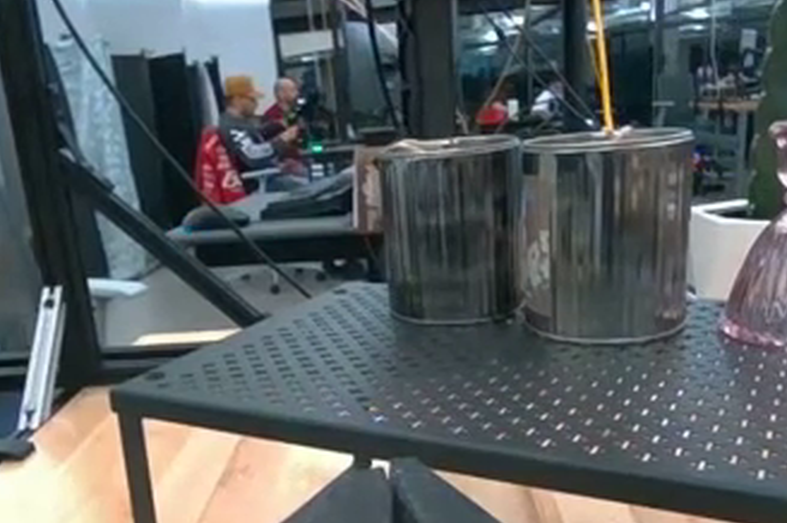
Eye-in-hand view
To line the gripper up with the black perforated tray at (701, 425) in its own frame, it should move 0.12 m to the right and 0.06 m down.
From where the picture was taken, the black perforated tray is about 0.27 m away.
